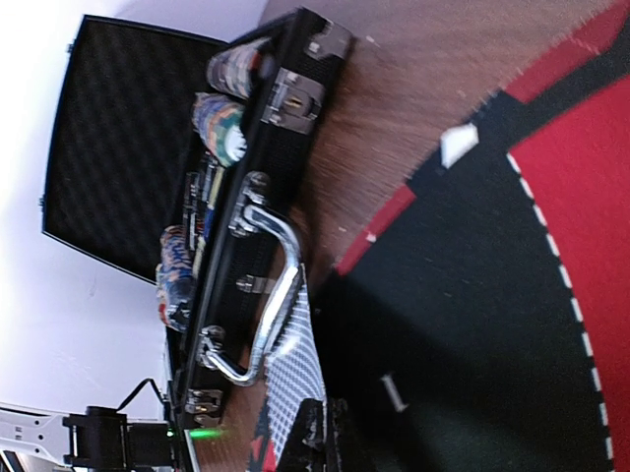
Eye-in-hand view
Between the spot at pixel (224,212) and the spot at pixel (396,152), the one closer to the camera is the spot at pixel (396,152).
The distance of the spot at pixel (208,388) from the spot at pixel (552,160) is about 9.2 in.
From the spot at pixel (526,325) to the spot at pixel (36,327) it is 26.4 in.
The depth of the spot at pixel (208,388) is 8.2 in.
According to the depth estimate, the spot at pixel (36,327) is 16.8 in from the camera.
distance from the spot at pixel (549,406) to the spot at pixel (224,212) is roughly 6.0 in
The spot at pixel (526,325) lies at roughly 2.5 in from the camera.
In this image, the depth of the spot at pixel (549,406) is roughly 2.1 in.
